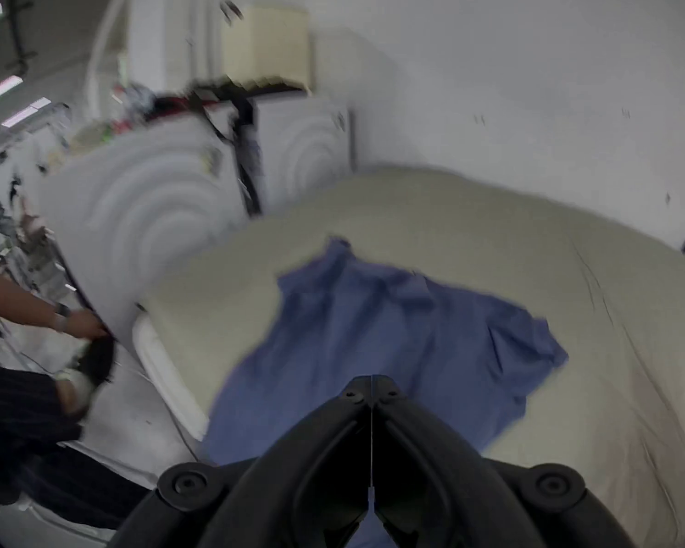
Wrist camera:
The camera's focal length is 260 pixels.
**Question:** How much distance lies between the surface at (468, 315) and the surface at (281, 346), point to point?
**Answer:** approx. 258mm

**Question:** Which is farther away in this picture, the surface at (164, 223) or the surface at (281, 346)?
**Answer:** the surface at (164, 223)

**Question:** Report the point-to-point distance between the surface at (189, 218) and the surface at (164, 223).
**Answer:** approx. 74mm

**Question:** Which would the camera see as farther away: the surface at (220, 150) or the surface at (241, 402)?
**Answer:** the surface at (220, 150)

